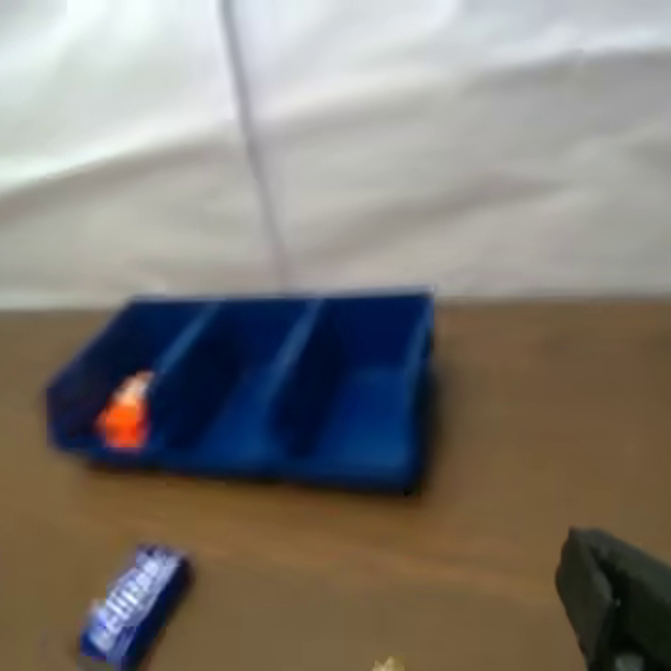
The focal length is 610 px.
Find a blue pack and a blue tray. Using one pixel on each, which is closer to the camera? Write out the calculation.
Blue pack: pixel (125, 621), depth ≈ 35.4 cm
Blue tray: pixel (287, 388), depth ≈ 43.7 cm
Depths: 35.4 < 43.7
Closer to the camera: blue pack
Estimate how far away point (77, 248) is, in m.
0.749
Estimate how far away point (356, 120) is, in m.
0.550
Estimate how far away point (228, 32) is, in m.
0.545
